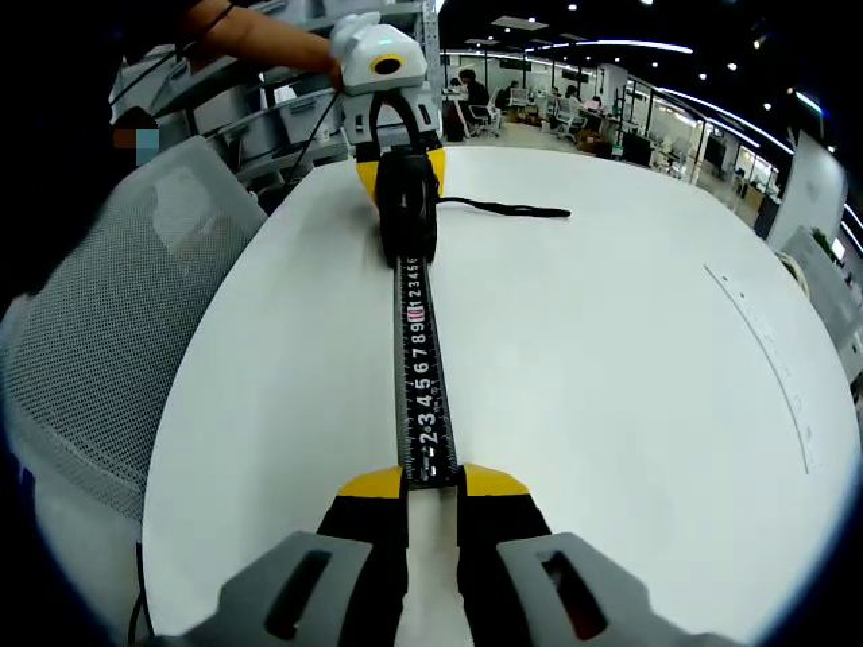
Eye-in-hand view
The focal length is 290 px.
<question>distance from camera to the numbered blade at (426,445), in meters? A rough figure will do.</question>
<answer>0.12m, roughly.</answer>
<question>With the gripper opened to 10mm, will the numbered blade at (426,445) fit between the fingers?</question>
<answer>No.</answer>
